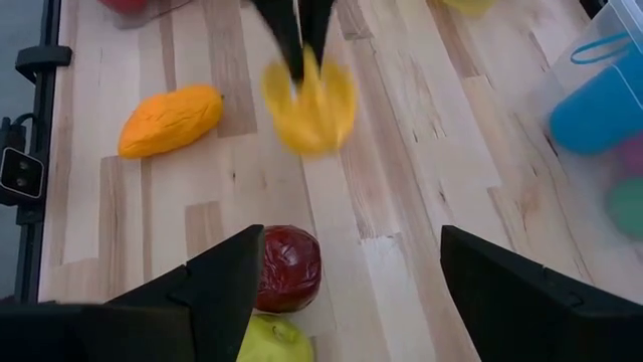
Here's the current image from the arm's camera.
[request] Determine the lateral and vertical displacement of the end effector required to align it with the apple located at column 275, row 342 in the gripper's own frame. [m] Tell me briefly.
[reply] Correction is 0.047 m to the left and 0.148 m down.
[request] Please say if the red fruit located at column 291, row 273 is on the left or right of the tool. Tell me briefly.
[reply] Left.
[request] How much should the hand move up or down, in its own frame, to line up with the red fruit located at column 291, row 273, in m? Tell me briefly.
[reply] Looks like 0.105 m down.
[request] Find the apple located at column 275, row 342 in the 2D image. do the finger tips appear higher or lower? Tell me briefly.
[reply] The finger tips are higher in the 2D image.
